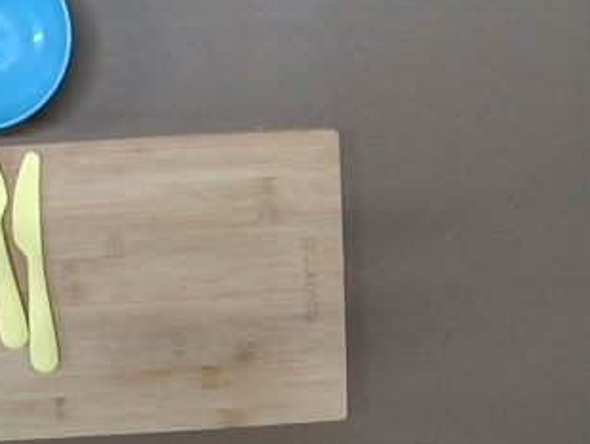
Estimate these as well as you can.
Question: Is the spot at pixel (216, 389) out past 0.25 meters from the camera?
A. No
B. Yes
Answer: B

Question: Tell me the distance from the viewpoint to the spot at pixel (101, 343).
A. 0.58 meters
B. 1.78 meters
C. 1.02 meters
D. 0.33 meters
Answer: A

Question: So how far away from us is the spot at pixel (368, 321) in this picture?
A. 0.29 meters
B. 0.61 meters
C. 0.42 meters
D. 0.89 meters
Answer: B

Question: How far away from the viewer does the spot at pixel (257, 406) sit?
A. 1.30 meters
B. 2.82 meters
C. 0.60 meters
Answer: C

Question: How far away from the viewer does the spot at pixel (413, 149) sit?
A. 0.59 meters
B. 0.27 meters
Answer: A

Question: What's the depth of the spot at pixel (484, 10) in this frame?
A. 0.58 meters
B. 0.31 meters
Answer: A

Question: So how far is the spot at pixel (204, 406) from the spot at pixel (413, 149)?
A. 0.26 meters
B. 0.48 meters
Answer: A

